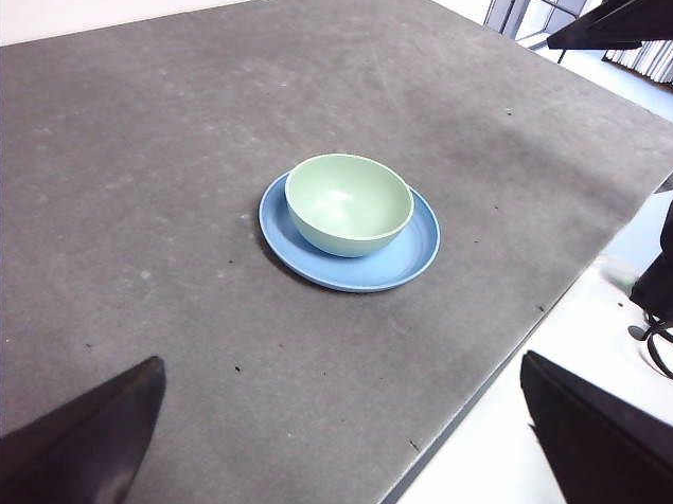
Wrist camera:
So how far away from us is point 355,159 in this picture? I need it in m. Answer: 0.546
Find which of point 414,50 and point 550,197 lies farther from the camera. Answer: point 414,50
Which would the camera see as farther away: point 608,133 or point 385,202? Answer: point 608,133
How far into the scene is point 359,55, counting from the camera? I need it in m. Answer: 0.860
